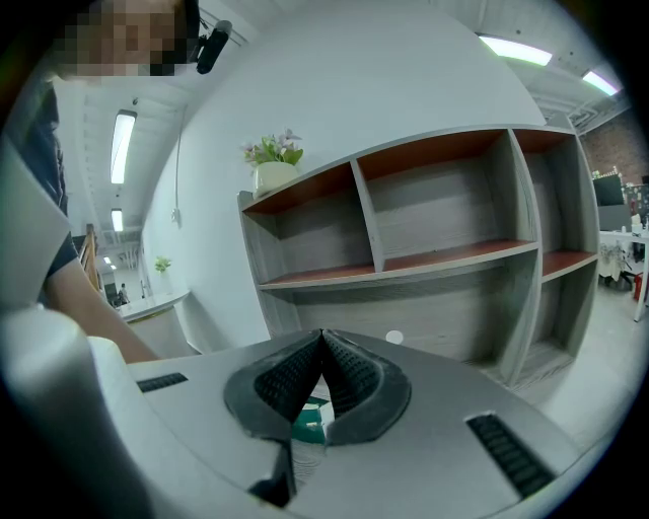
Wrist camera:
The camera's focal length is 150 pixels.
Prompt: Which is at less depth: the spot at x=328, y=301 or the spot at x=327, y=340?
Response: spot at x=327, y=340

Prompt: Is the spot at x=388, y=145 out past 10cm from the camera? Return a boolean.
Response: True

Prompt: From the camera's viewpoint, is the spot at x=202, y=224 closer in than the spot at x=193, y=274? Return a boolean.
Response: True

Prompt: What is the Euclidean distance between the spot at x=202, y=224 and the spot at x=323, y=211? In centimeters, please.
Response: 76.1

